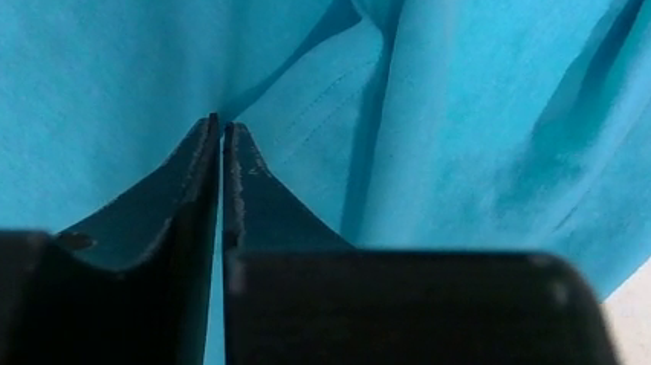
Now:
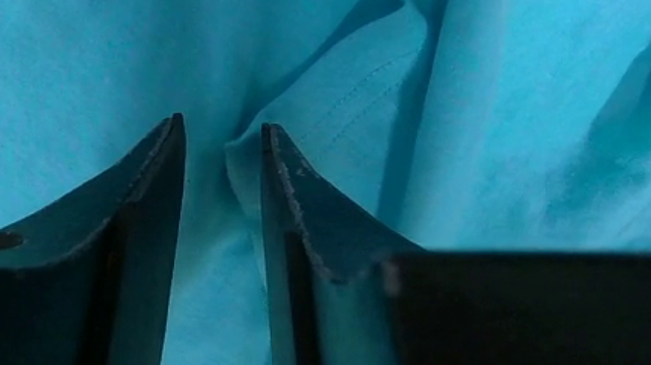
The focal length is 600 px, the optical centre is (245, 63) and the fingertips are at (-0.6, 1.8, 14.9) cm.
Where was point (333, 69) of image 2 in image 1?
[301, 78]
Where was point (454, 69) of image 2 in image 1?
[407, 76]
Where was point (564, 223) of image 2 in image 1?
[512, 215]
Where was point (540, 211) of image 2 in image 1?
[490, 204]
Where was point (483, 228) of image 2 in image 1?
[440, 221]
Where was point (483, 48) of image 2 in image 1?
[433, 57]
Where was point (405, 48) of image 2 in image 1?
[364, 58]
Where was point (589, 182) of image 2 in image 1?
[533, 177]
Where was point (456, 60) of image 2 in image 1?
[408, 68]
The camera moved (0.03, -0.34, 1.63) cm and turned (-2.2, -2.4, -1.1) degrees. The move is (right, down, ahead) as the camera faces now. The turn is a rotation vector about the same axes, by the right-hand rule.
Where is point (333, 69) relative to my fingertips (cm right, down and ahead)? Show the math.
Same point in image 1: (301, 78)
Lens distortion: small
With the camera's turn undone = (301, 78) rotated by (2.2, 2.4, 1.1) degrees = (326, 56)
Shift in y = 56 - 69 = -13 px
Pixels from centre = 56 - 63 = -7 px
Depth = (focal length * move down - pixels from centre * move ahead) / shift = (600 * (-0.34) - (-7) * 1.63) / (-13) = (-204 - (-11.41)) / (-13) = -192.59 / (-13) = 14.8 cm
Right of the camera = (x - centre x) * depth / focal length = (333 - 245) * 14.8 / 600 = 2.2 cm
Down from the camera = (y - centre y) * depth / focal length = (69 - 63) * 14.8 / 600 = 0.1 cm
Offset = (right, down, depth) - fingertips = (2.2, 0.1, 14.8) - (-0.6, 1.8, 14.9) = (2.8, -1.7, -0.1) cm
Between the fingers? maybe
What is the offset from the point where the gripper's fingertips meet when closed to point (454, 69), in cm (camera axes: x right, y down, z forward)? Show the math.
Same point in image 1: (407, 76)
Lens distortion: small
With the camera's turn undone = (407, 76) rotated by (2.2, 2.4, 1.1) degrees = (434, 56)
Shift in x = 434 - 454 = -20 px
Pixels from centre = 434 - 245 = 189 px
Depth = (focal length * move right - pixels from centre * move ahead) / shift = (600 * 0.03 - 189 * 1.63) / (-20) = (18 - 308.07) / (-20) = -290.07 / (-20) = 14.5 cm
Right of the camera = (x - centre x) * depth / focal length = (454 - 245) * 14.5 / 600 = 5.1 cm
Down from the camera = (y - centre y) * depth / focal length = (69 - 63) * 14.5 / 600 = 0.1 cm
Offset = (right, down, depth) - fingertips = (5.1, 0.1, 14.5) - (-0.6, 1.8, 14.9) = (5.7, -1.7, -0.4) cm
Between the fingers? no
